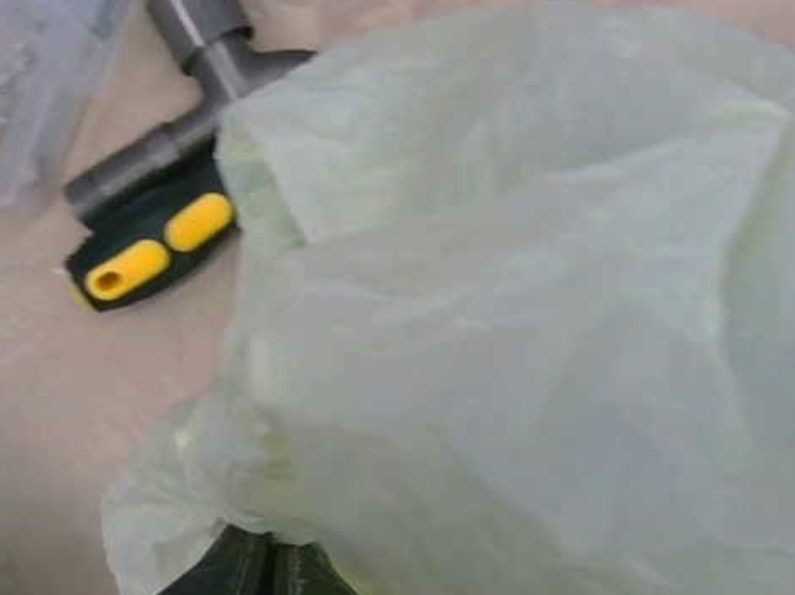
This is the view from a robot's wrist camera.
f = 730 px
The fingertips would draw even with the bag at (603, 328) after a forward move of 1.7 inches.
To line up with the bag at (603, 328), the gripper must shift right.
